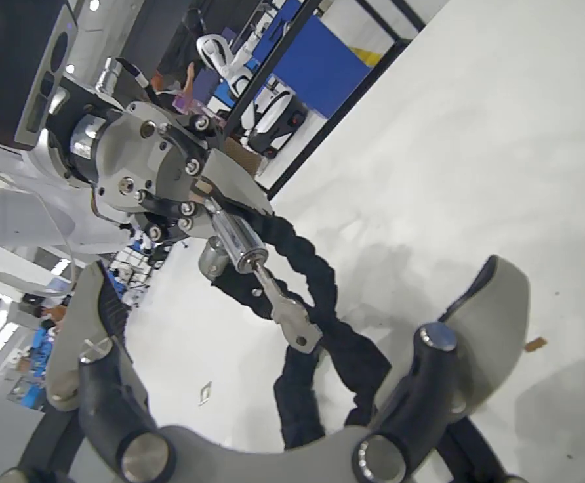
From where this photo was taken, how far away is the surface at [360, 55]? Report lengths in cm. approx. 307.7 centimetres
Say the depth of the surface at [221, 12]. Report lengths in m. approx. 4.848 metres
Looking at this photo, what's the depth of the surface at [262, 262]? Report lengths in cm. approx. 15.6 centimetres
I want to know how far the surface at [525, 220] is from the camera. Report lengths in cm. approx. 19.9 centimetres
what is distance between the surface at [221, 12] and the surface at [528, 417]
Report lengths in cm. approx. 614.9 centimetres
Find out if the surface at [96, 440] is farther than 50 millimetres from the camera yep
